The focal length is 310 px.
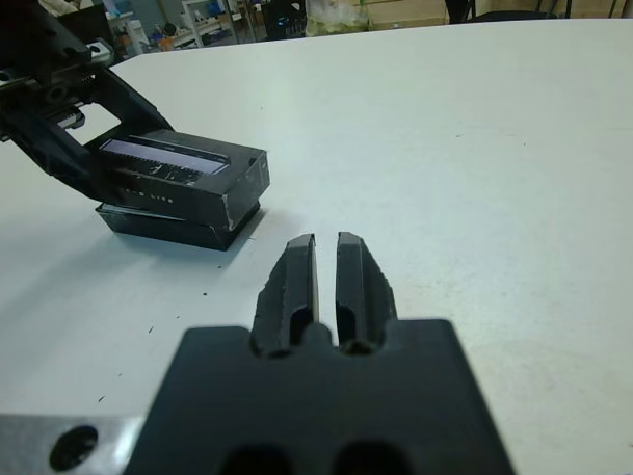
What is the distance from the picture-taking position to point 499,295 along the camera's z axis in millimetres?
139

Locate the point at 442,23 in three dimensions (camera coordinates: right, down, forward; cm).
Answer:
(78.0, -132.5, 194.6)

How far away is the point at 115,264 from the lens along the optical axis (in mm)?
209

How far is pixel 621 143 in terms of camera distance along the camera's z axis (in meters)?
0.205

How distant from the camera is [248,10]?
3540mm

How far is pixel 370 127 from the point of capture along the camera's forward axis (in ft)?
0.970

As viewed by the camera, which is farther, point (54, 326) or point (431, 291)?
point (54, 326)

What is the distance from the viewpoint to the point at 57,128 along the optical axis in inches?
7.11

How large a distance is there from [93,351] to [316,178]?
179 millimetres

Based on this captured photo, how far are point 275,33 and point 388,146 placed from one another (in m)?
3.847

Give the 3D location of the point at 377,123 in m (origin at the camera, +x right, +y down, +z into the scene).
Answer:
(0.059, -0.110, 0.301)

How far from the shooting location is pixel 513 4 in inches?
68.45

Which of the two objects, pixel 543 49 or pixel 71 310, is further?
pixel 543 49

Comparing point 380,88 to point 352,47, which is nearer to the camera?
point 380,88

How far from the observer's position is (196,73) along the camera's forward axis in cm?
58.4

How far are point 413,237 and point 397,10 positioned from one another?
2355mm

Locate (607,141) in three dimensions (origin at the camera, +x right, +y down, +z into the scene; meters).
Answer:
(0.204, -0.067, 0.210)

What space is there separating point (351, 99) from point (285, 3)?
367.8 cm

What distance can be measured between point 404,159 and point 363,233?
8.9 centimetres

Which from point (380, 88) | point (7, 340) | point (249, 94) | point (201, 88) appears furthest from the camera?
point (201, 88)

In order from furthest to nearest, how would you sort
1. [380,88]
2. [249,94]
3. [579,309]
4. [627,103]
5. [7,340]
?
[249,94]
[380,88]
[627,103]
[7,340]
[579,309]

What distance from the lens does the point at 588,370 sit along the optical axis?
108 millimetres
